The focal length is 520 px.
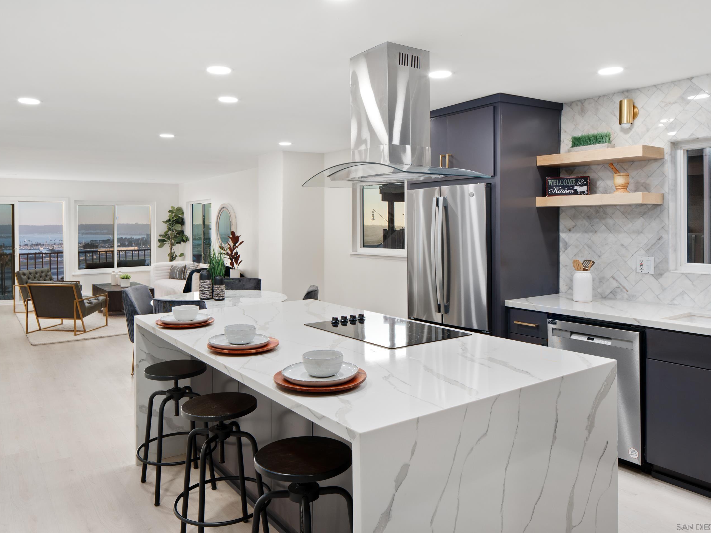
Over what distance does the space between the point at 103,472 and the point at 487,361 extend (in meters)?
2.37

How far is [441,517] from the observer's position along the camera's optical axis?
1.43 metres

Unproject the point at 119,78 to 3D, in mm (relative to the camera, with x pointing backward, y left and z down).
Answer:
(-3261, 1507, -1196)

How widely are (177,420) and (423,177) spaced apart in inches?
83.1

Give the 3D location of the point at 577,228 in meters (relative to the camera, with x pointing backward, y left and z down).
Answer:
(-4.03, -1.71, -0.30)

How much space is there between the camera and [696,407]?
2819 millimetres

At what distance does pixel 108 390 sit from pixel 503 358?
12.4 feet

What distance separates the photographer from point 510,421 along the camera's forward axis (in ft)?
5.29

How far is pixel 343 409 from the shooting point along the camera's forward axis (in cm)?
145

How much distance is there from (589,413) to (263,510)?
123 cm

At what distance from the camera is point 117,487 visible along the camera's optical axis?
9.26ft

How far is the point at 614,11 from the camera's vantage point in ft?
7.63

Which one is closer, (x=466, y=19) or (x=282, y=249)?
(x=466, y=19)

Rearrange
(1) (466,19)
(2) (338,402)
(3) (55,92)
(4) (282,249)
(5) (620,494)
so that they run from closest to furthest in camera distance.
(2) (338,402) → (1) (466,19) → (5) (620,494) → (3) (55,92) → (4) (282,249)

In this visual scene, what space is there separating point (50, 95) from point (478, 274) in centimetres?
332

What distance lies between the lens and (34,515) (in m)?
2.53

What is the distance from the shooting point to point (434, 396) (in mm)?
1550

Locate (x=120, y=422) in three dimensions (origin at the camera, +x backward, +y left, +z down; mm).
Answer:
(-3767, 1730, 1151)

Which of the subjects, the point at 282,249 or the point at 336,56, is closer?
the point at 336,56

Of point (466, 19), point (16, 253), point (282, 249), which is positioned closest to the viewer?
point (466, 19)

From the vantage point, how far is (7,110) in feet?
13.3

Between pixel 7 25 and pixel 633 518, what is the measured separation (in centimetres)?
383

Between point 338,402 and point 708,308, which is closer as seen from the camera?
point 338,402
